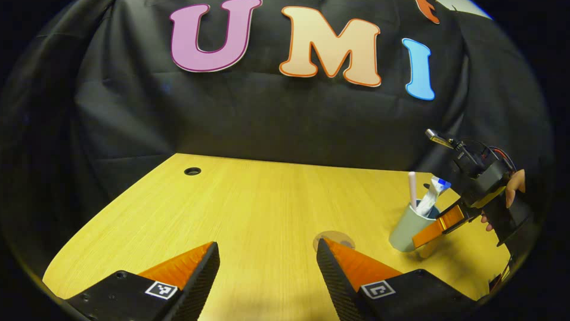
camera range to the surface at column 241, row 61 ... 0.473 metres
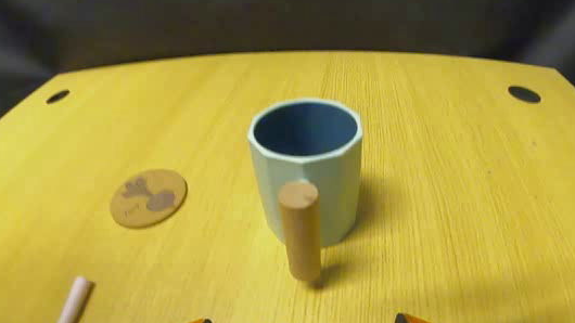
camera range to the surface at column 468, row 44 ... 0.561 metres
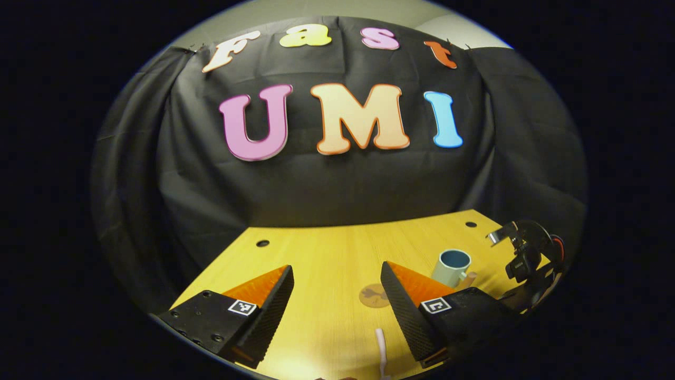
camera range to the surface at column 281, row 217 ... 0.628 metres
